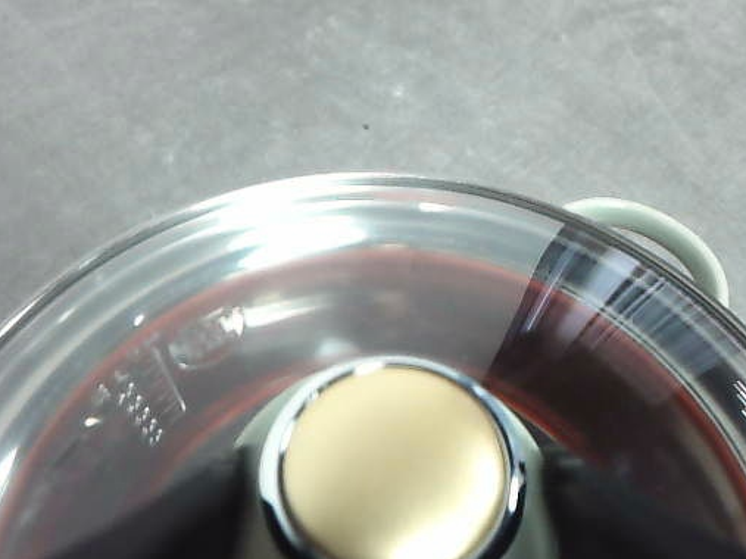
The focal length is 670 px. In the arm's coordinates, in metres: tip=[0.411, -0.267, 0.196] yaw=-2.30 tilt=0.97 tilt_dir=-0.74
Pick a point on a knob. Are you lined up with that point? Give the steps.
Knob: pixel (395, 480)
Going straight down, the gripper lands at: (396, 465)
Offset right in the picture ≈ 0.000 m
Offset up in the picture ≈ -0.009 m
Picture right, in the arm's axes = (cos(yaw), sin(yaw)) = (cos(-2.30), sin(-2.30)) = (-0.666, -0.746)
Picture up, in the arm's axes = (-sin(yaw), cos(yaw)) = (0.746, -0.666)
Move = offset right · picture right + offset up · picture up = 0.000 · (-0.666, -0.746) + (-0.009) · (0.746, -0.666) = (-0.007, 0.006) m
Goal = tip + move = (0.411, -0.267) + (-0.007, 0.006) = (0.404, -0.261) m
Length of the move = √((-0.007)² + 0.006²) = 0.009 m
Lined up (within 0.02 m)? 0.009 < 0.02, so yes
